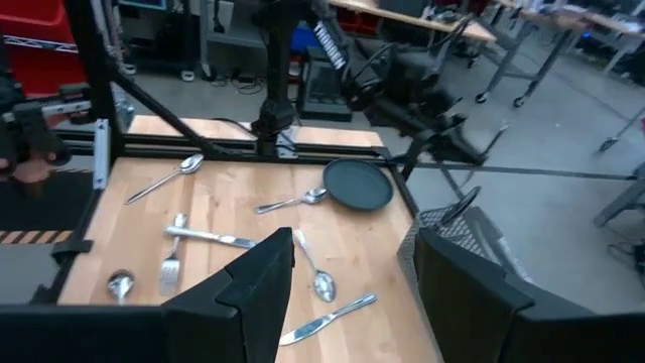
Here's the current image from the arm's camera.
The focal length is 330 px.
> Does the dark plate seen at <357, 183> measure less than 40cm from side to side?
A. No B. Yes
B
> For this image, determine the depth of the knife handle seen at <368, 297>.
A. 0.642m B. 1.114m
A
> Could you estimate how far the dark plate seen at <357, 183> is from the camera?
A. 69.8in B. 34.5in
B
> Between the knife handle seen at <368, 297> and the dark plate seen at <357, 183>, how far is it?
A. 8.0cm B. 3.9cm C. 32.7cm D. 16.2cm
C
